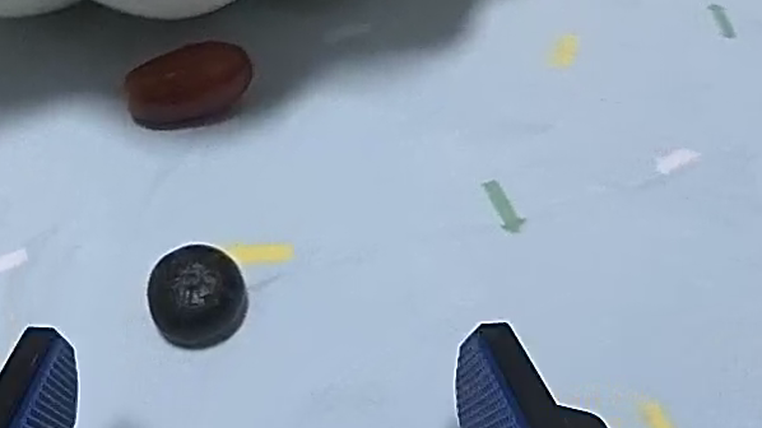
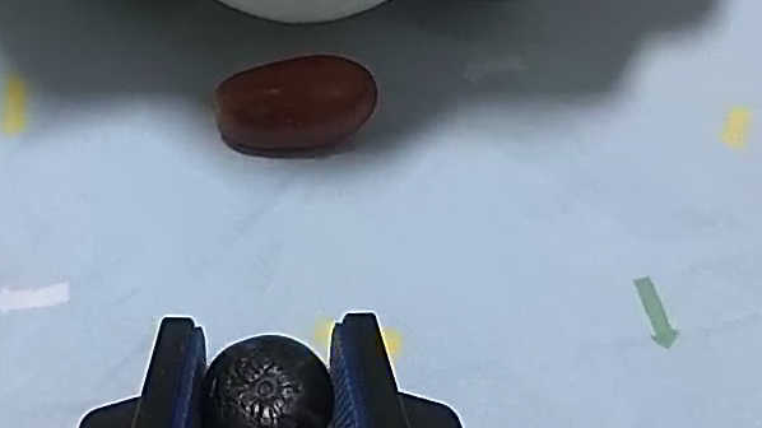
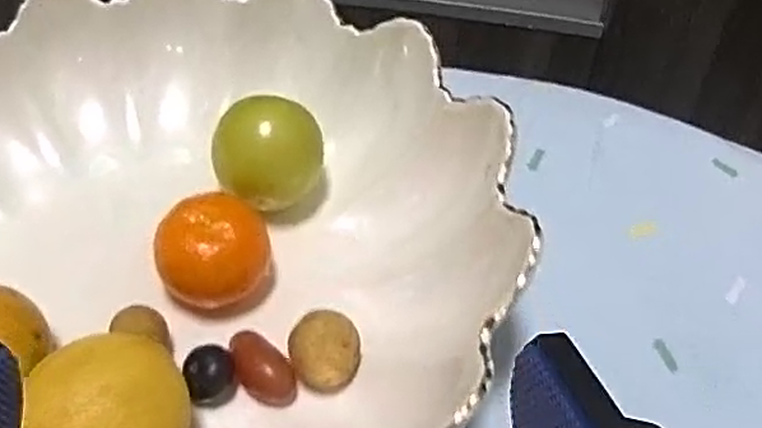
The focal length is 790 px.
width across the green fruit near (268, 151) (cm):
4.6
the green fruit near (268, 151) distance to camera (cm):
31.6
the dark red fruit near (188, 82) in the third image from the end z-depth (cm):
19.7
